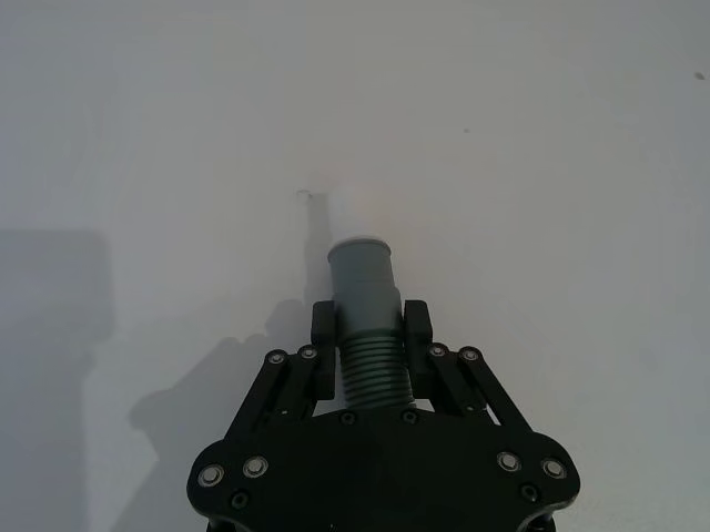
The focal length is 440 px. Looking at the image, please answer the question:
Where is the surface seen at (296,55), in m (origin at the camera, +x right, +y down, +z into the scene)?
(-0.030, -0.112, 0.230)

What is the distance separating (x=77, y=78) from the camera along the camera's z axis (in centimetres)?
20.2

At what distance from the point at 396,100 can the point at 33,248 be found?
7.12 inches

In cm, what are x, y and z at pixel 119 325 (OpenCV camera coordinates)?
(-9.1, 2.3, 16.9)

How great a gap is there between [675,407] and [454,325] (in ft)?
0.35

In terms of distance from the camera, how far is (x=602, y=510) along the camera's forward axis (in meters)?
0.17

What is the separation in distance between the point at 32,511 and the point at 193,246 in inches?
4.19

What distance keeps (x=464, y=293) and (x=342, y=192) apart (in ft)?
0.24

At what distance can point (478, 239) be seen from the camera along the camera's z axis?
8.30 inches

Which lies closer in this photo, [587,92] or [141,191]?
[141,191]

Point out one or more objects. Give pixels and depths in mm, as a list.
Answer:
- white counter [166,133]: 200 mm

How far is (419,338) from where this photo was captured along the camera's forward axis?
0.15 m

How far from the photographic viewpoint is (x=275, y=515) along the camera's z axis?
0.290 feet

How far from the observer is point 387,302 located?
165 mm

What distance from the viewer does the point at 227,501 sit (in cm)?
9.2

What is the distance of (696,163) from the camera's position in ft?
0.83
